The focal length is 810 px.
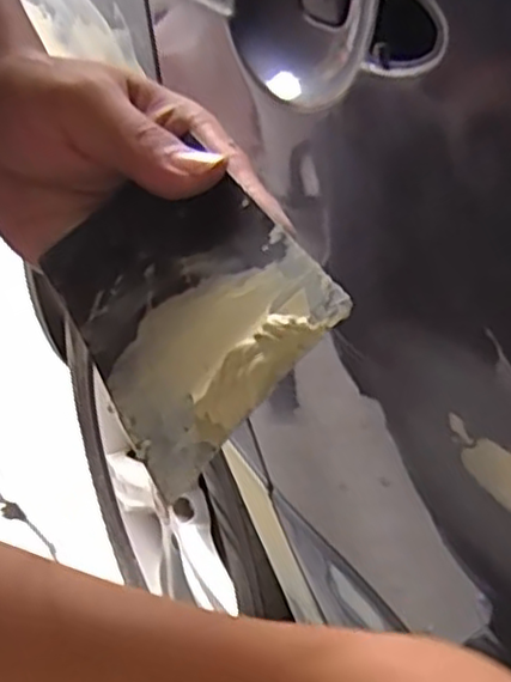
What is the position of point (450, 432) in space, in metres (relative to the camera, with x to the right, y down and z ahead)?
(0.077, 0.036, 0.319)

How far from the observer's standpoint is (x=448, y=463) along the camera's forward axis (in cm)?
32.6

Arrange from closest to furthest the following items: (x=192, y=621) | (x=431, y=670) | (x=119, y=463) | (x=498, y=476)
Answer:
(x=431, y=670), (x=192, y=621), (x=498, y=476), (x=119, y=463)

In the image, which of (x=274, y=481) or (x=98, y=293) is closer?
(x=98, y=293)

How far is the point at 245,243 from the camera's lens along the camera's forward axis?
0.242m

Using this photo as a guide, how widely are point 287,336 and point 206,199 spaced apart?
7.2 cm

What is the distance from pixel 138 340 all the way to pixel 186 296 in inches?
0.84

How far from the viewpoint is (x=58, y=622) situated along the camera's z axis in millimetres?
271

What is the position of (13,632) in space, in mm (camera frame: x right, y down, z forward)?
(-82, 99, 268)

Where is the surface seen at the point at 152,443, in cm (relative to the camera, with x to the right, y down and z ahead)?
(-3.0, 3.0, 23.3)

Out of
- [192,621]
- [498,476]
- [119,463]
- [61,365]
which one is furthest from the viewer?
[61,365]

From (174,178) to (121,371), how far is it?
0.205 ft

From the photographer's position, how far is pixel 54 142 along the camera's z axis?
0.279 metres

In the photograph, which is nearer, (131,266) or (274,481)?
(131,266)

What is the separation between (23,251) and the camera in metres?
0.319

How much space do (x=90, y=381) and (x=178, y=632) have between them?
34.45 inches

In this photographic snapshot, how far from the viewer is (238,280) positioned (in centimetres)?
23.6

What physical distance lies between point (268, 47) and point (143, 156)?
0.551ft

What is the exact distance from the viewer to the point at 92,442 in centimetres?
117.8

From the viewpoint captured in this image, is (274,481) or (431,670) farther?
(274,481)

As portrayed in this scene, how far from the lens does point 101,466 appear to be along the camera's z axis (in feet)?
3.839

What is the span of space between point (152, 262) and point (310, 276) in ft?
0.216

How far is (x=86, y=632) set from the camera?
26.8cm
